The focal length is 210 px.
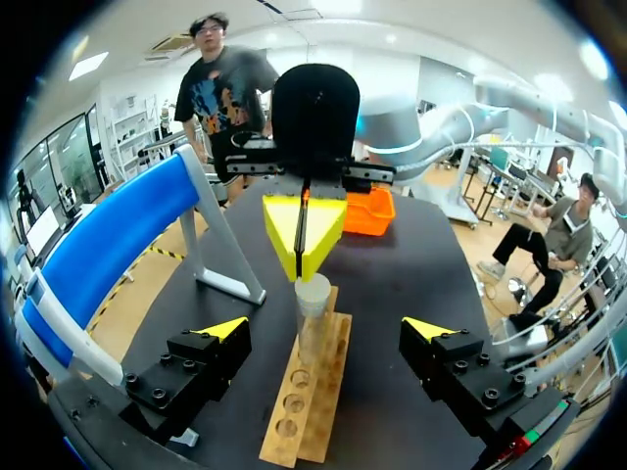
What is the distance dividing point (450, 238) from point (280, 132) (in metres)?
0.553

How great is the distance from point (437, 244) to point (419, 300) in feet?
0.680

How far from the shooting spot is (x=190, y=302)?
1.101 feet

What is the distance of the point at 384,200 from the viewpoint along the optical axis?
0.553m

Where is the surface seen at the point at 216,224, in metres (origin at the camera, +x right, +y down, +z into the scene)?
(-0.143, -0.027, 0.250)

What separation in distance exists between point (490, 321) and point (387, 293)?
4.479 ft

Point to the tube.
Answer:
(312, 317)

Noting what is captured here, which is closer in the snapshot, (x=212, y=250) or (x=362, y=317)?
(x=362, y=317)

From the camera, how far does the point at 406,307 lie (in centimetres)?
35.5

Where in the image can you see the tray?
(372, 210)

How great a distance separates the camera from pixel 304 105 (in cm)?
12.8

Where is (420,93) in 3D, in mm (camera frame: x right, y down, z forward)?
(2332, -3639, 3589)

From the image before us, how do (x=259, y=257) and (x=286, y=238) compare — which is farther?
(x=259, y=257)

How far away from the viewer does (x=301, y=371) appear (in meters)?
0.195

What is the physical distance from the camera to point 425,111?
3.673 metres

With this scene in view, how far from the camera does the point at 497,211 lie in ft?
7.481

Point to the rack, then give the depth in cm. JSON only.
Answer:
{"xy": [306, 401], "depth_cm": 16.8}

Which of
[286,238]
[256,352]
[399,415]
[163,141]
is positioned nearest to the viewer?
[286,238]

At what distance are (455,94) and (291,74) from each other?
5.805m

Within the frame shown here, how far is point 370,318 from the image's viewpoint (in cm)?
33.9
